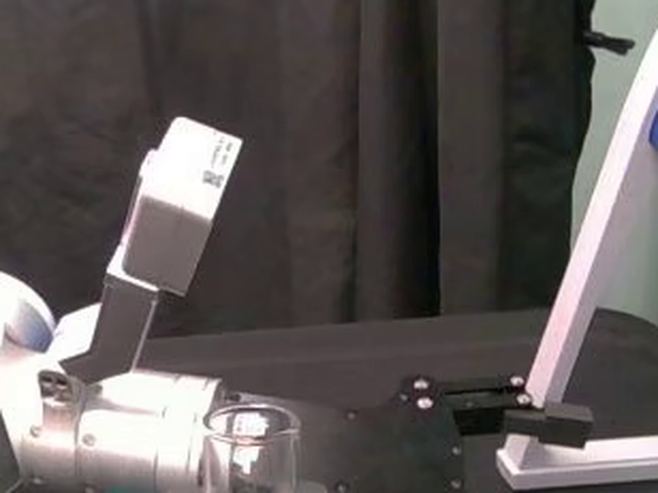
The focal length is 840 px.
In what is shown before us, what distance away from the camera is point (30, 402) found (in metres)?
0.33

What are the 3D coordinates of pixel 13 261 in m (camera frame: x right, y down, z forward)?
(-0.484, 0.024, 1.240)

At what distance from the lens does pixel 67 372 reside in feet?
1.02

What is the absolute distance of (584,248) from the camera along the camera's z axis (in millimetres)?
490

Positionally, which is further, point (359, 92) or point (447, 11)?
point (359, 92)

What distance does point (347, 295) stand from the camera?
3.781ft

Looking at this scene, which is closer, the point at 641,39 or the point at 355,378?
the point at 355,378

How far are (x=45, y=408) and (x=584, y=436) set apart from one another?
0.22m

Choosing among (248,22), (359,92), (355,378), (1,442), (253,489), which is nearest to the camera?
(253,489)

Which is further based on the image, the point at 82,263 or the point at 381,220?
the point at 82,263

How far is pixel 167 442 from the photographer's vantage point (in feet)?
1.07

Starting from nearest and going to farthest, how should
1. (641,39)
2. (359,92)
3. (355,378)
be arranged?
(355,378), (359,92), (641,39)

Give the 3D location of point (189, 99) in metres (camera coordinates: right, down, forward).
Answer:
(-0.195, -0.205, 1.148)

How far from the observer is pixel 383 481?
325mm

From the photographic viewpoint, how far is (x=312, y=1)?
105.4 centimetres

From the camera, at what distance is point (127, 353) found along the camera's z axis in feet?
0.97

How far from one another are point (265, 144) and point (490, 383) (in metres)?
0.83

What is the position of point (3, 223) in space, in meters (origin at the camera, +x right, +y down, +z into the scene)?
(-0.492, -0.035, 1.217)

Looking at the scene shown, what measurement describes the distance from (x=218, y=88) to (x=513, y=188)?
1.500ft

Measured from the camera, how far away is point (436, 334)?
0.72 m

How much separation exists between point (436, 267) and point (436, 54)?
26.6 centimetres

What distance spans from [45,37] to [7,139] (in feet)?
0.54

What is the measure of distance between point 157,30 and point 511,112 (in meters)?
0.51
